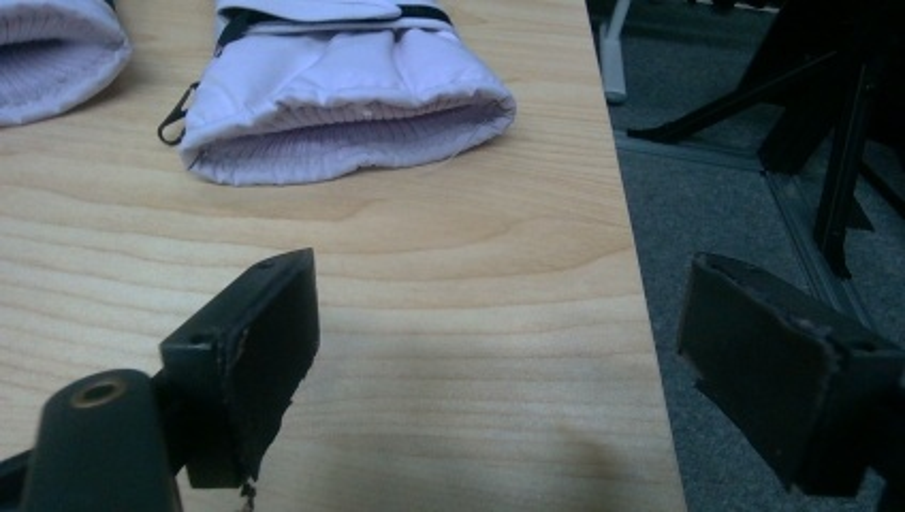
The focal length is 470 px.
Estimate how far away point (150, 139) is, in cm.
18.2
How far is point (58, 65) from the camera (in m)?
0.178
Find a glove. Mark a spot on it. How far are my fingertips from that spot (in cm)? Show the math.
Where the fingertips would meet: at (488, 282), depth ≈ 11.2 cm
Glove: at (346, 86), depth ≈ 15.5 cm
Ahead = object depth - fingertip depth = 15.5 - 11.2 = 4.3 cm
Right of the fingertips ≈ -4.4 cm
Down from the fingertips ≈ -6.3 cm
Straight-line distance = sqrt(ahead^2 + right^2 + down^2) = sqrt(4.3^2 + (-4.4)^2 + (-6.3)^2) = 8.8 cm
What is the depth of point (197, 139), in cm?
15.1
